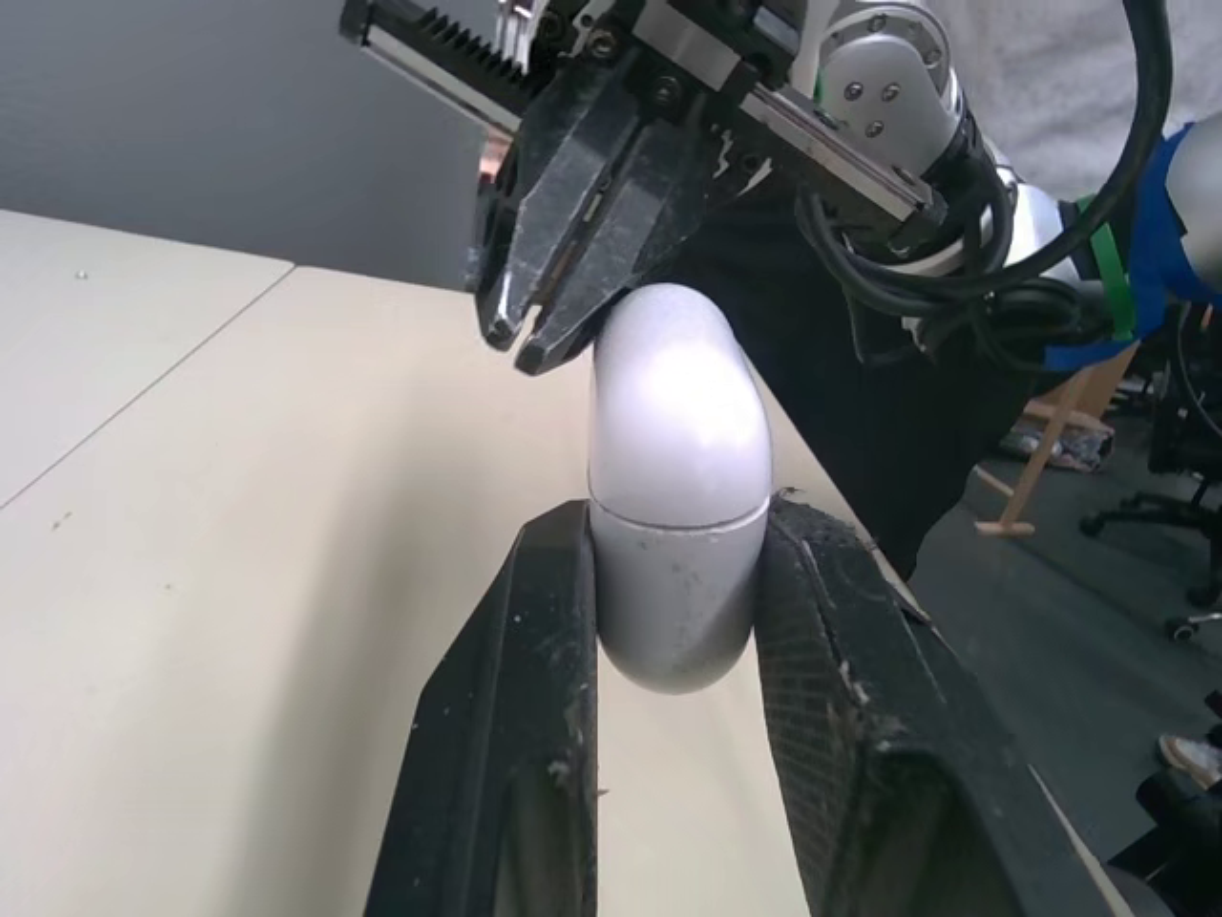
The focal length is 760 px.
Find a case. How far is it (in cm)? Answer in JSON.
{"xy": [676, 461], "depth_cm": 7.7}
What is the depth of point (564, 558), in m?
0.077
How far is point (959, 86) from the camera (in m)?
0.237
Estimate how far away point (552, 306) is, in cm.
10.0
